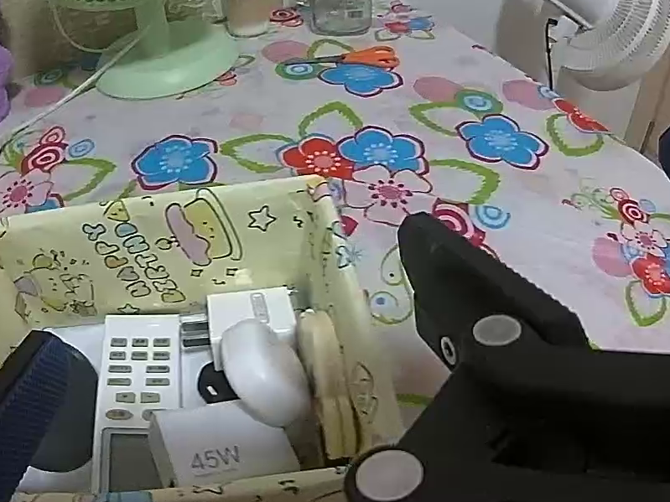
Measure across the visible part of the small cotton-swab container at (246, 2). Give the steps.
Actual size ≈ 6.5 cm
Edge pixels: (222, 2), (274, 2)
Size in pixels = 274 - 222 = 52 px
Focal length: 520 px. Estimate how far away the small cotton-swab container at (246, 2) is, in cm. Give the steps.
Distance from the camera = focal length · actual size / size in pixels = 520 · 6.5 / 52 = 65.0 cm
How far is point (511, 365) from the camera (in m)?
0.060
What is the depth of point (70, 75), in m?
0.590
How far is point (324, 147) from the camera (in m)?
0.434
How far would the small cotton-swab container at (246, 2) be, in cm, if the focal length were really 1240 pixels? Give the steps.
Distance from the camera = focal length · actual size / size in pixels = 1240 · 6.5 / 52 = 155.0 cm
